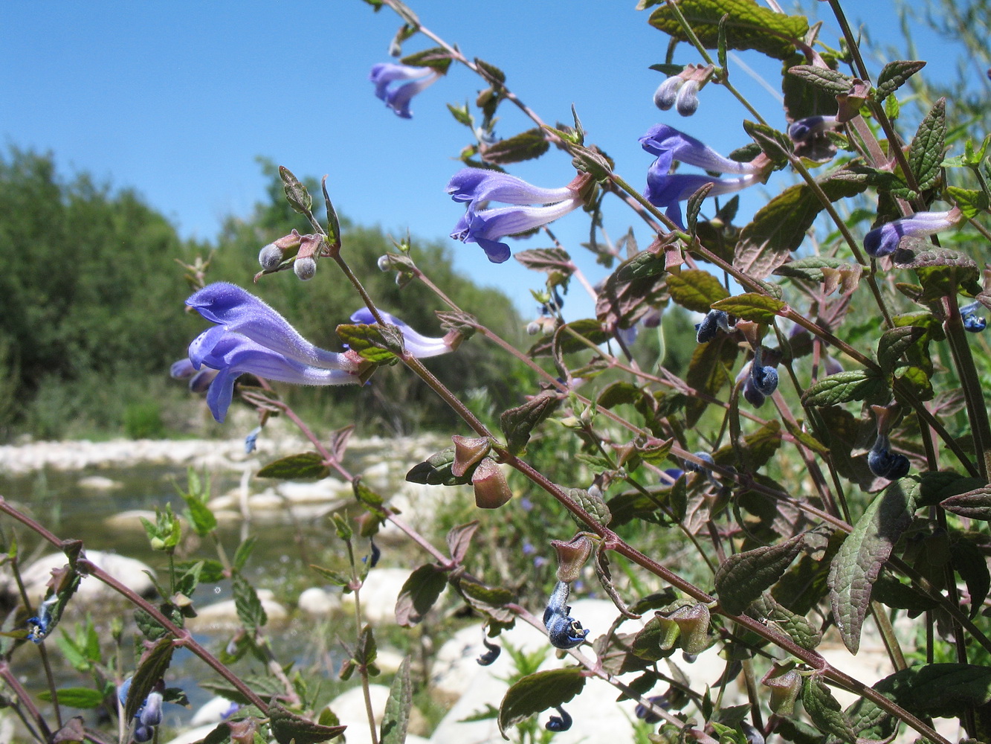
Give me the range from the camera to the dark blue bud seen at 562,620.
0.141 m
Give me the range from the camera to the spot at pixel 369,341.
0.137 m
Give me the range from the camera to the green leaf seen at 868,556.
0.135 m
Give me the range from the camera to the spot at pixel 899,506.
0.141 m
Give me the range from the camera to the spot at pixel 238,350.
0.157 m
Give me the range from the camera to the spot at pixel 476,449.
0.132 m
